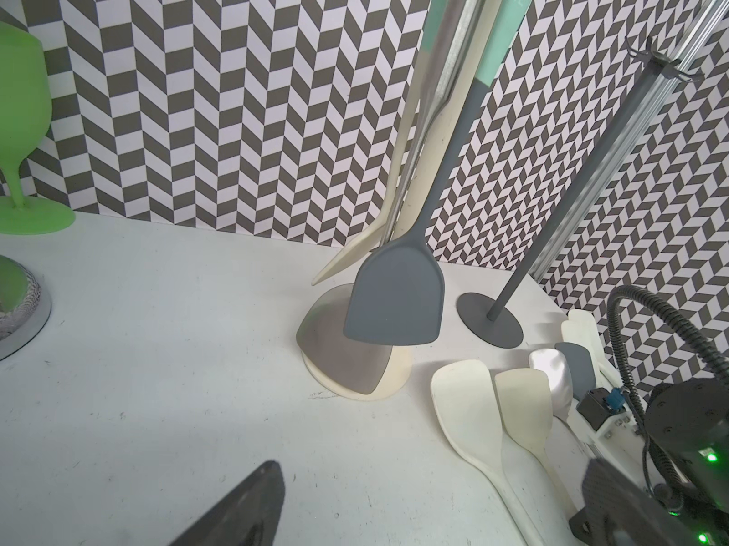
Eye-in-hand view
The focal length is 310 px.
What distance separates the point at (690,148) from the grey spatula at (394,303)?
A. 72 cm
B. 14 cm
C. 42 cm
D. 24 cm
A.
What's the depth of the grey spatula at (394,303) in this frame?
A. 9 cm
B. 15 cm
C. 28 cm
D. 50 cm
C.
Can you tell how far the point at (347,373) is from the camera?
A. 57 cm
B. 33 cm
B.
In terms of distance to the camera, which is greater: the point at (511,142) or the point at (487,213)?
A. the point at (487,213)
B. the point at (511,142)
A.
depth check: the point at (496,110) vs the point at (334,67), which is farther
A. the point at (334,67)
B. the point at (496,110)
B.
